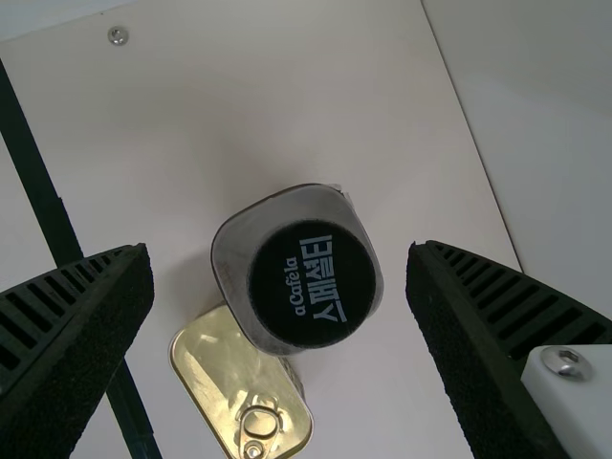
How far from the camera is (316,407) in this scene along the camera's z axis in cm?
27.5

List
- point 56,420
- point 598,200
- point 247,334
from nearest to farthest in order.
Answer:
point 56,420 < point 247,334 < point 598,200

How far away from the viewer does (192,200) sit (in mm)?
270

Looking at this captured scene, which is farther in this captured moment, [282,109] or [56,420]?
[282,109]

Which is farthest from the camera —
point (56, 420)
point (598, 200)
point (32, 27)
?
point (32, 27)

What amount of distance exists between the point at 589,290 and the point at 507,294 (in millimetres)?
220

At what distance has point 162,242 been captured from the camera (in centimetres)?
26.7

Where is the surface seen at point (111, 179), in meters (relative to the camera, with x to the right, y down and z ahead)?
(-0.138, -0.035, 0.264)

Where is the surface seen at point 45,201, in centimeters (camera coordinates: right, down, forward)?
(-18.2, -1.9, 25.9)

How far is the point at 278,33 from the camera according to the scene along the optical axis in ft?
0.917

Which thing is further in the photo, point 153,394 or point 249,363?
point 153,394

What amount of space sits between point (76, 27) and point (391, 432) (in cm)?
37.4

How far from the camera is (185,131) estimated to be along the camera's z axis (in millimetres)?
270

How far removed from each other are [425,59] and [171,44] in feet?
0.630

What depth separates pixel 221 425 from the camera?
22.3 centimetres

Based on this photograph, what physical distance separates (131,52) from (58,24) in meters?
0.052

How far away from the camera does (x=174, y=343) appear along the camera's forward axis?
0.722 feet

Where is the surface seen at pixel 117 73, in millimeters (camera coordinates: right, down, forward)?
(-135, -111, 266)

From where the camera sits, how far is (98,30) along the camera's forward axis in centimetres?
26.5

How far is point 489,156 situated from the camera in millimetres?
291

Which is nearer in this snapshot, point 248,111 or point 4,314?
point 4,314

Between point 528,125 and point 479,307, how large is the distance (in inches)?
8.24

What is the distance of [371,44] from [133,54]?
17.6cm
